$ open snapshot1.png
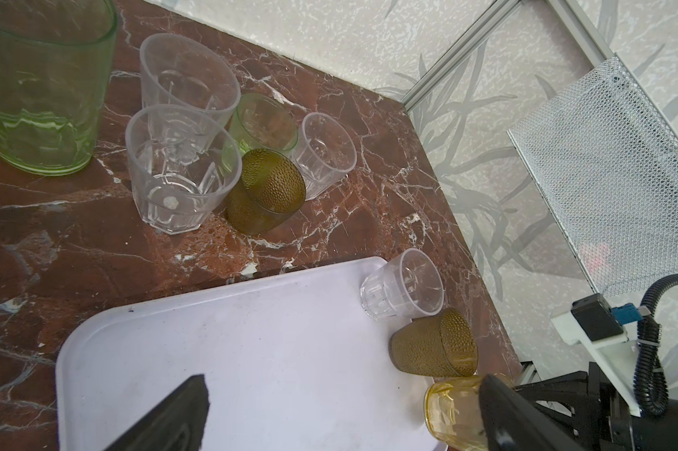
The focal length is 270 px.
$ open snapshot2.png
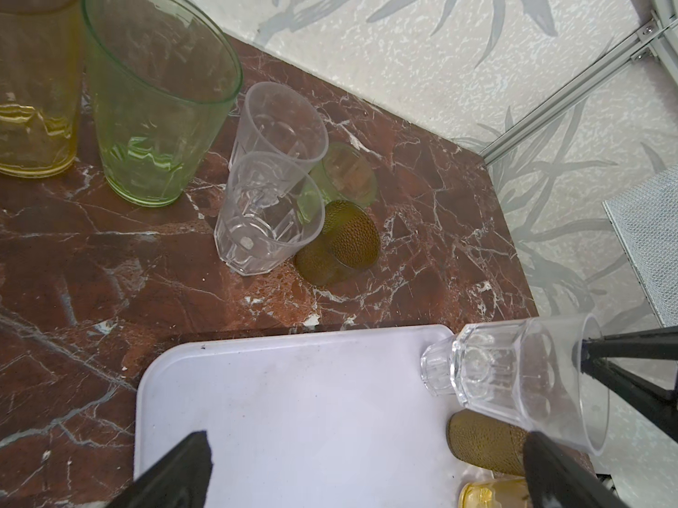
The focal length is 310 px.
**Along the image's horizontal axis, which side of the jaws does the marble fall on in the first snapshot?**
Left.

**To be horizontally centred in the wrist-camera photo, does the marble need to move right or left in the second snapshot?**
Right.

